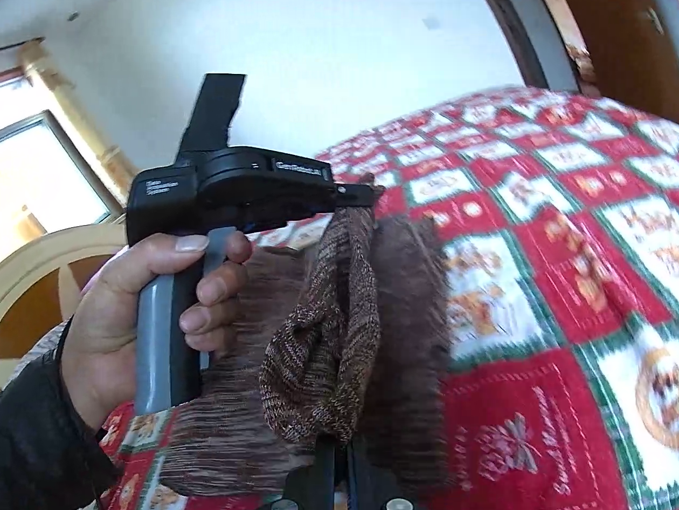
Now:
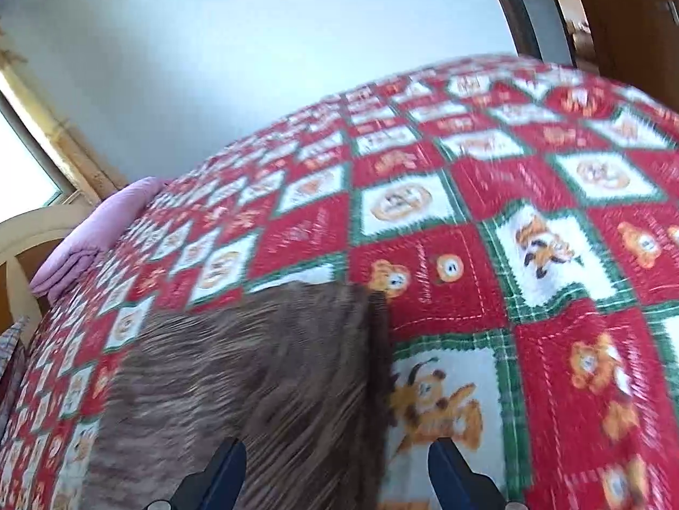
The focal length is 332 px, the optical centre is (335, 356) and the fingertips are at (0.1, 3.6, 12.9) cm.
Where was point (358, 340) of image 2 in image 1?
[424, 236]
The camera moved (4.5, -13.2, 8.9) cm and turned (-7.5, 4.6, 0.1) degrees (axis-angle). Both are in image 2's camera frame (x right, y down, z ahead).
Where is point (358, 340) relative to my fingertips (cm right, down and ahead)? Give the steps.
In image 1: (424, 236)
Lens distortion: too large to triangulate
Depth ≈ 17.1 cm
Right of the camera = (x − centre x) × depth / focal length = (358 − 335) × 17.1 / 332 = 1.2 cm
Down from the camera = (y − centre y) × depth / focal length = (340 − 356) × 17.1 / 332 = -0.8 cm
From the fingertips = (right, down, depth) − fingertips = (1.2, -0.8, 17.1) − (0.1, 3.6, 12.9) = (1.1, -4.4, 4.2) cm
Is that point where the fingertips would close? no
